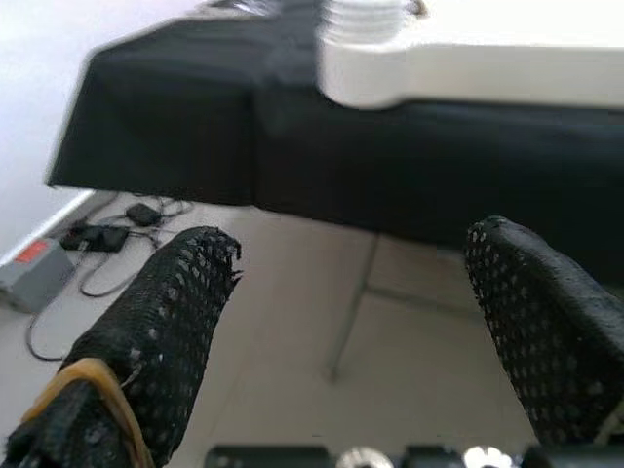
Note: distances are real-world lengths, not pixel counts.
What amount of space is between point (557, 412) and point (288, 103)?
0.236m

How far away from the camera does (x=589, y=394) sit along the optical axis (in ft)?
0.193

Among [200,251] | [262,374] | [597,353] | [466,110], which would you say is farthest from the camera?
[262,374]

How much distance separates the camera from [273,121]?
269 millimetres

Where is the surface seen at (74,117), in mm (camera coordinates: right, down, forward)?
(-194, -92, 322)

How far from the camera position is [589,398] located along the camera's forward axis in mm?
59

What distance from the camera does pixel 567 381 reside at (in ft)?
0.206

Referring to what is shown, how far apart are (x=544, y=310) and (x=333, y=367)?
826 millimetres

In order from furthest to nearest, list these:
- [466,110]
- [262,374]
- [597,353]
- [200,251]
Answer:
[262,374] → [466,110] → [200,251] → [597,353]

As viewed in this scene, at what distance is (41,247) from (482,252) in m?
1.165

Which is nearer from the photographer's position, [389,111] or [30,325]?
[389,111]

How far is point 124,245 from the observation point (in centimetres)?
115.2

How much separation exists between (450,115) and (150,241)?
1.090m

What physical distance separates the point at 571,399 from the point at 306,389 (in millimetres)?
811

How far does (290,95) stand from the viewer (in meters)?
0.263

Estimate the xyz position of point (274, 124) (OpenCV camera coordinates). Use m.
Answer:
(-0.025, -0.072, 0.269)

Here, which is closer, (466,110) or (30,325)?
(466,110)

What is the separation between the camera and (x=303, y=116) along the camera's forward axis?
26.1 centimetres

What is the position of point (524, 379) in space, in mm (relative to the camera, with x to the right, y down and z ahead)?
(40, 28, 73)

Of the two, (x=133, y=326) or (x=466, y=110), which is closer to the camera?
(x=133, y=326)

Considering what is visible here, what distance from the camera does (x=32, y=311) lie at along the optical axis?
0.970 m

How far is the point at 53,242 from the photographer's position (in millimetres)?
1012

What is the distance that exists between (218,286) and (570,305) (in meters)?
0.069
